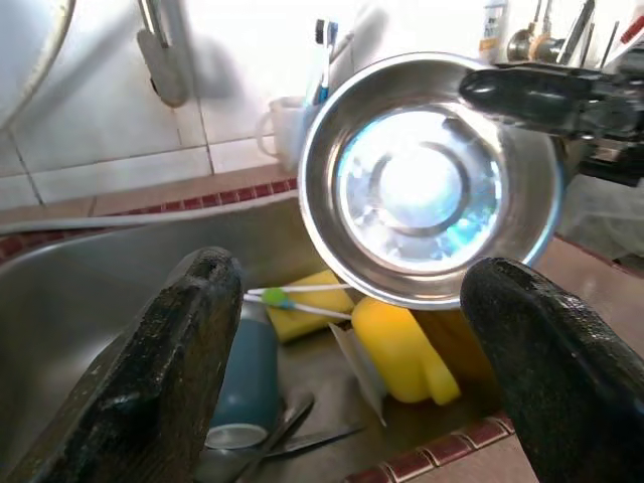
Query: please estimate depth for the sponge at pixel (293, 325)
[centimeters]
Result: 45.2 cm
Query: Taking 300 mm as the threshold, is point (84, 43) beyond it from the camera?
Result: yes
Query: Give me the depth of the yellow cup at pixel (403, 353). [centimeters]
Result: 32.9 cm
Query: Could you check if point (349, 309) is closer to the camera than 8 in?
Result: no
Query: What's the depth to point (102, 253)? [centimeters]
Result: 40.8 cm
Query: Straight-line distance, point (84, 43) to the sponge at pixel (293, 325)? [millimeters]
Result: 356 mm
